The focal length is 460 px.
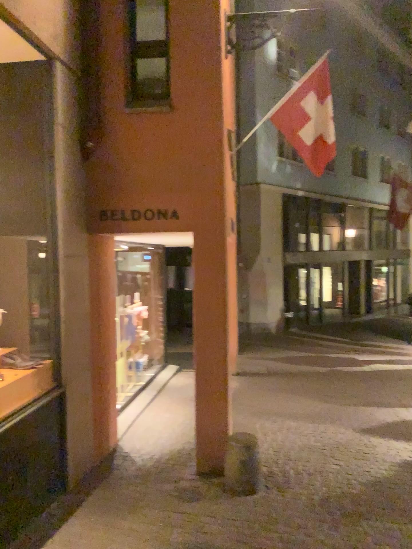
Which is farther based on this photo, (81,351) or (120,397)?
(120,397)

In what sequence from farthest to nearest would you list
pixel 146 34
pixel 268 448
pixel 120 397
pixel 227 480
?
pixel 120 397, pixel 268 448, pixel 146 34, pixel 227 480

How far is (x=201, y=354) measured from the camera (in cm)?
415

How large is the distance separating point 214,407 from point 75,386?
121 cm

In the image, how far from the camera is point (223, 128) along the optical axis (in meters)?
3.89

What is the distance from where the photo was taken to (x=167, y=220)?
3.98m

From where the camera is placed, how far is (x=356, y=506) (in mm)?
3498

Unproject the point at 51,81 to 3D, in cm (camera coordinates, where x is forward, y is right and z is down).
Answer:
(347, -116, -142)

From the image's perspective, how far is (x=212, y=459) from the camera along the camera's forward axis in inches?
159

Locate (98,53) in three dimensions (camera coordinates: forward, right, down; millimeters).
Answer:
(3885, -902, -1823)

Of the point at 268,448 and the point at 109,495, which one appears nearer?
the point at 109,495

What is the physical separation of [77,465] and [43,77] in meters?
3.06

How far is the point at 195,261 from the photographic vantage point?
13.4 ft

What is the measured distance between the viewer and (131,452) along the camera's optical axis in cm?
440

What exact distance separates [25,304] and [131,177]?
54.0 inches

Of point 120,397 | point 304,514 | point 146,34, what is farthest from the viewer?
point 120,397

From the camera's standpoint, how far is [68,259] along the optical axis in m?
3.59

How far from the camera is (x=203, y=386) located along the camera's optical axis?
4.11 meters

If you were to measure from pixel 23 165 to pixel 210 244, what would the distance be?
5.31ft

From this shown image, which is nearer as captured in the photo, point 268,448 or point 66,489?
point 66,489

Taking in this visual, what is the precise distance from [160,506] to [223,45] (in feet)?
12.2

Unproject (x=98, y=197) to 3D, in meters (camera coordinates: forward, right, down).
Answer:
(4.02, -0.93, -0.62)

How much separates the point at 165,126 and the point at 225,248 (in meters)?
1.18
